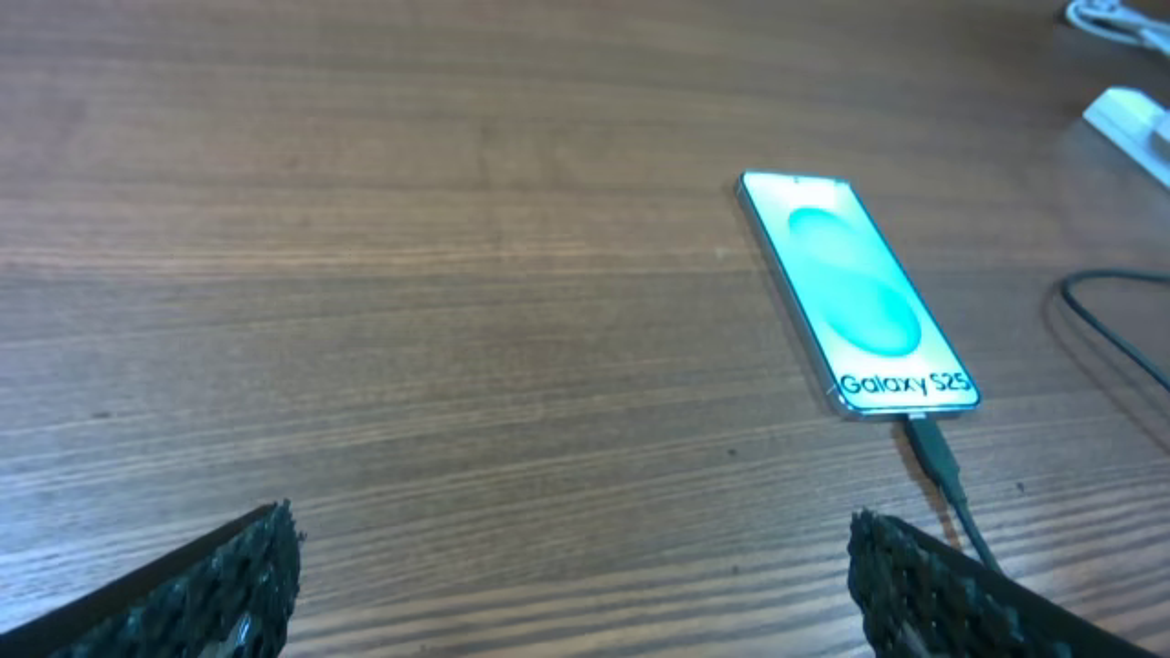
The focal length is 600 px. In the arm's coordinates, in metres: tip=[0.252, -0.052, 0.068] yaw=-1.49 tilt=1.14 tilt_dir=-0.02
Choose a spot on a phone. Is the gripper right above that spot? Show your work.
Phone: at (856, 291)
Where the gripper would land: (516, 645)
Gap right in the picture ~ 0.144 m
Gap up in the picture ~ 0.152 m
Picture right, in the arm's axes = (cos(yaw), sin(yaw)) = (cos(-1.49), sin(-1.49)) = (0.081, -0.997)
Picture up, in the arm's axes = (-sin(yaw), cos(yaw)) = (0.997, 0.081)
Move = gap right * picture right + gap up * picture up = 0.144 * (0.081, -0.997) + 0.152 * (0.997, 0.081) = (0.163, -0.131) m
Target = tip + move = (0.252, -0.052) + (0.163, -0.131) = (0.415, -0.183) m
Length of the move = sqrt(0.163**2 + (-0.131)**2) = 0.209 m
Lined up (within 0.02 m)? 0.209 >= 0.02, so no
